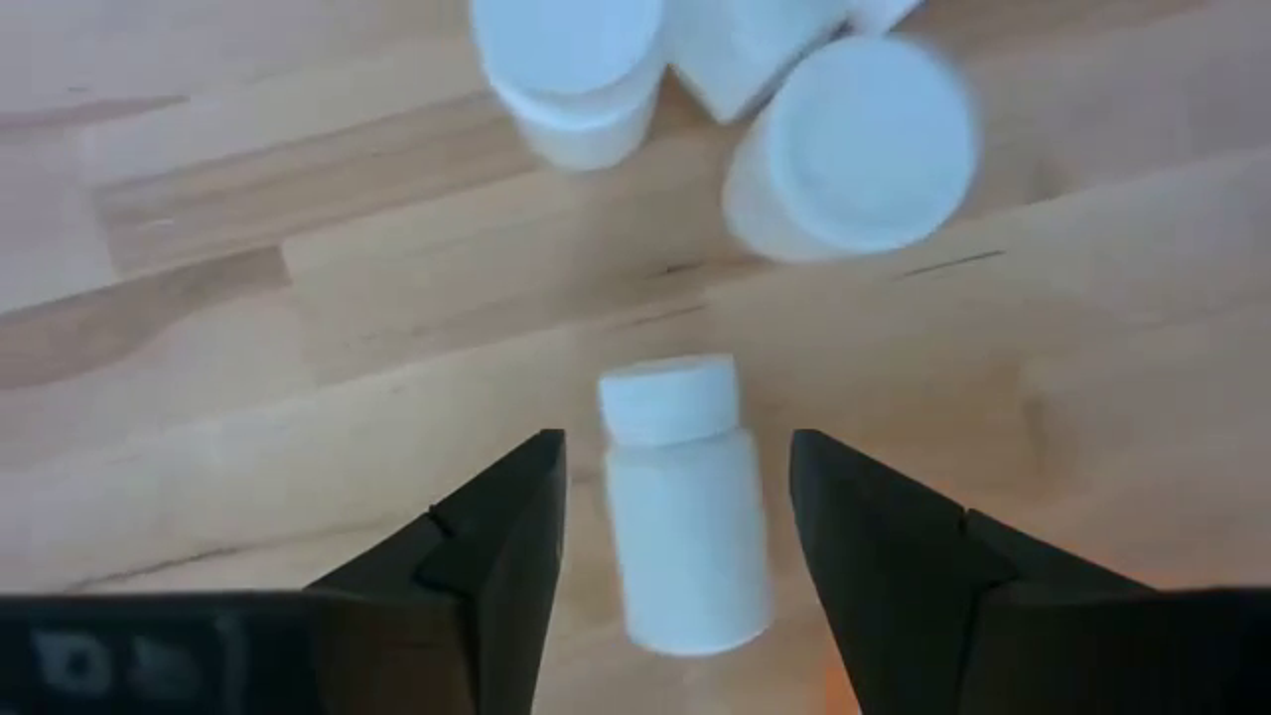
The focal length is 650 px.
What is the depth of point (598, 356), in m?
0.191
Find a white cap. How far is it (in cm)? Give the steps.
Position in the image: (668, 398)
Opposite edges: (602, 411), (738, 391)
Size in pixels = √((738 - 602)² + (411 - 391)²) = 137 px
Actual size ≈ 3.4 cm
Depth = focal length · actual size / size in pixels = 650 · 3.4 / 137 = 16.1 cm
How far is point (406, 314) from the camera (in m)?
0.189
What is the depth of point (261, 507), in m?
0.192
